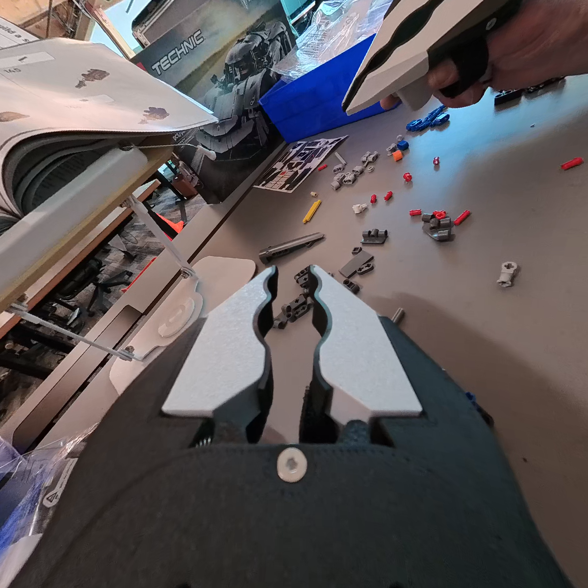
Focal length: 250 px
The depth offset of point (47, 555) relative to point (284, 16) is -490 mm.
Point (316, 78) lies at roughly 425 mm from the camera.
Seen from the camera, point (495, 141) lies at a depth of 249 mm.
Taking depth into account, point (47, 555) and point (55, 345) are 2106 mm apart.
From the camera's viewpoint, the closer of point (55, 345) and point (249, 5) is point (249, 5).
